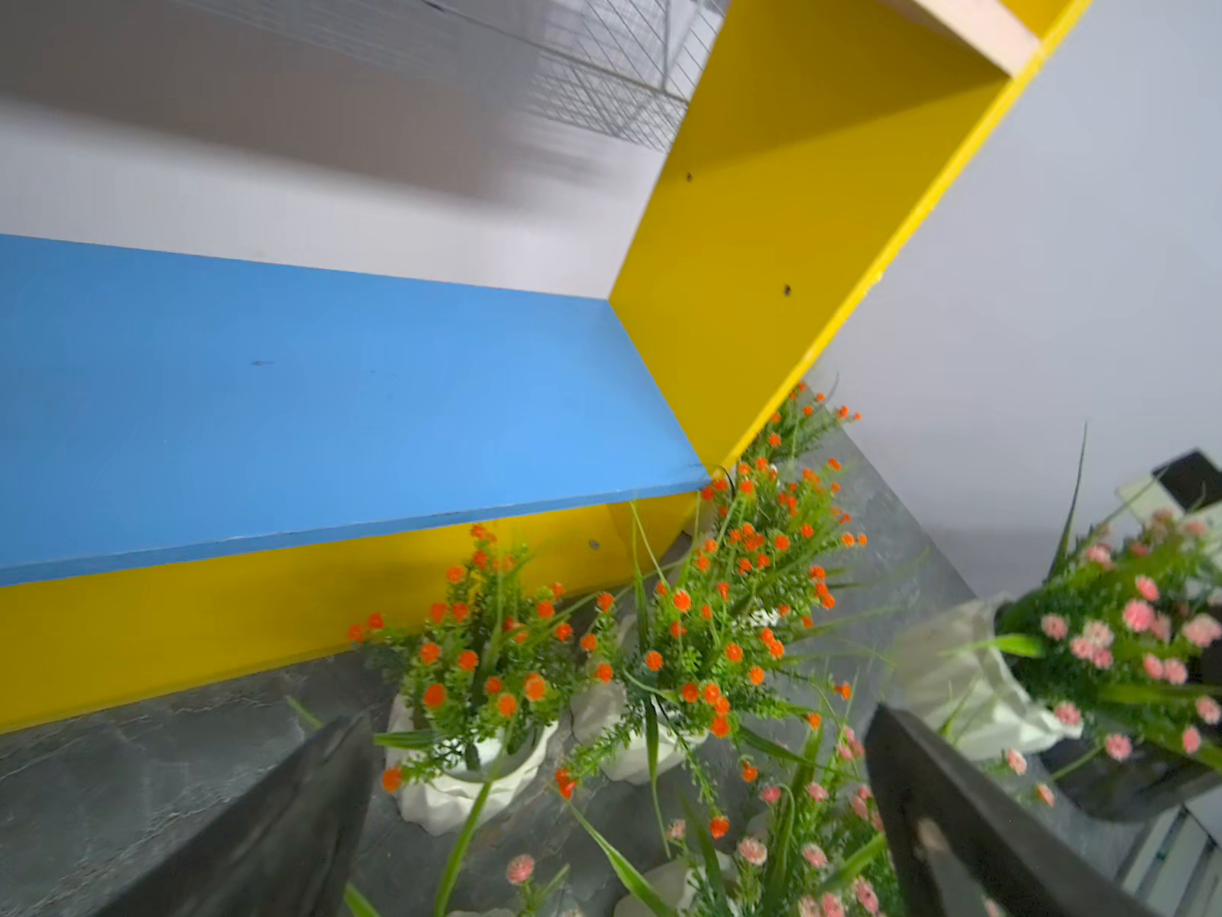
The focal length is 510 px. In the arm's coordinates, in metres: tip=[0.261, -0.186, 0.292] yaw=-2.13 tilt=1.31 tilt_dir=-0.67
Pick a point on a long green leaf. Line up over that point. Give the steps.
Long green leaf: pixel (474, 816)
Spot straight below the gripper: (467, 885)
Offset right in the picture ≈ -0.001 m
Offset up in the picture ≈ 0.021 m
Picture right, in the arm's axes = (cos(yaw), sin(yaw)) = (cos(-2.13), sin(-2.13)) = (-0.531, -0.848)
Picture up, in the arm's axes = (-sin(yaw), cos(yaw)) = (0.848, -0.531)
Move = offset right × picture right + offset up × picture up = -0.001 × (-0.531, -0.848) + 0.021 × (0.848, -0.531) = (0.018, -0.010) m
Goal = tip + move = (0.261, -0.186) + (0.018, -0.010) = (0.279, -0.196) m
Length of the move = √(0.018² + (-0.010)²) = 0.021 m
Lined up before moving (within 0.02 m)? 0.021 ≥ 0.02, so no
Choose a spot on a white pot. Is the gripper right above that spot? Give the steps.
White pot: pixel (942, 679)
Spot straight below the gripper: (467, 885)
Offset right in the picture ≈ 0.290 m
Offset up in the picture ≈ 0.115 m
Picture right, in the arm's axes = (cos(yaw), sin(yaw)) = (cos(-2.13), sin(-2.13)) = (-0.531, -0.848)
Picture up, in the arm's axes = (-sin(yaw), cos(yaw)) = (0.848, -0.531)
Move = offset right × picture right + offset up × picture up = 0.290 × (-0.531, -0.848) + 0.115 × (0.848, -0.531) = (-0.056, -0.307) m
Goal = tip + move = (0.261, -0.186) + (-0.056, -0.307) = (0.205, -0.493) m
Length of the move = √((-0.056)² + (-0.307)²) = 0.312 m
Lined up (within 0.02 m)? 0.312 ≥ 0.02, so no
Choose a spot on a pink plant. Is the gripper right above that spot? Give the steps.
Pink plant: pixel (1136, 613)
Spot straight below the gripper: (467, 885)
Offset right in the picture ≈ 0.307 m
Offset up in the picture ≈ 0.106 m
Picture right, in the arm's axes = (cos(yaw), sin(yaw)) = (cos(-2.13), sin(-2.13)) = (-0.531, -0.848)
Picture up, in the arm's axes = (-sin(yaw), cos(yaw)) = (0.848, -0.531)
Move = offset right × picture right + offset up × picture up = 0.307 × (-0.531, -0.848) + 0.106 × (0.848, -0.531) = (-0.073, -0.317) m
Goal = tip + move = (0.261, -0.186) + (-0.073, -0.317) = (0.188, -0.503) m
Length of the move = √((-0.073)² + (-0.317)²) = 0.325 m
Lined up (within 0.02 m)? 0.325 ≥ 0.02, so no
